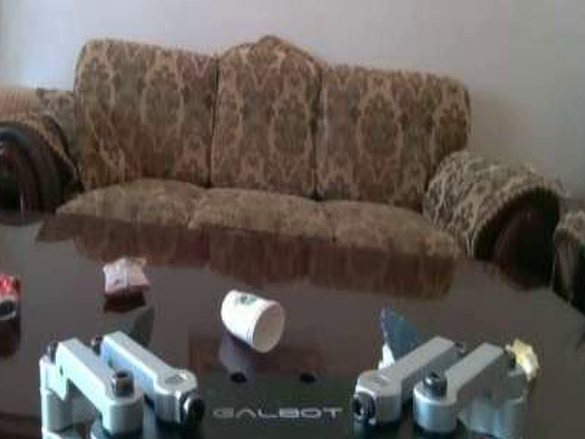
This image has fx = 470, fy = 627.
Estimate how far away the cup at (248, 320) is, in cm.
85.8
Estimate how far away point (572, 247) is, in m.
1.600
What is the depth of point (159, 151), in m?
2.389
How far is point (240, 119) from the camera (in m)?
2.402
